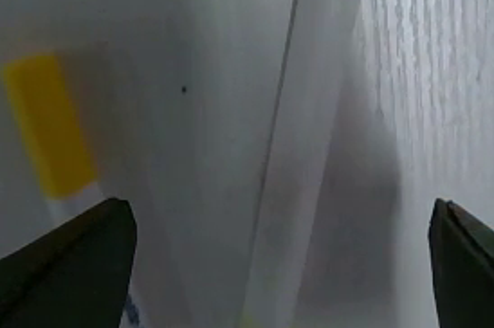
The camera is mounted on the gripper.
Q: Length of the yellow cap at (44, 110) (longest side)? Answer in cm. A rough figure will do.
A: about 3 centimetres
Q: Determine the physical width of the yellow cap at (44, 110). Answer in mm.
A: about 12 millimetres
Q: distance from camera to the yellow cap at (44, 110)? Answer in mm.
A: about 153 millimetres
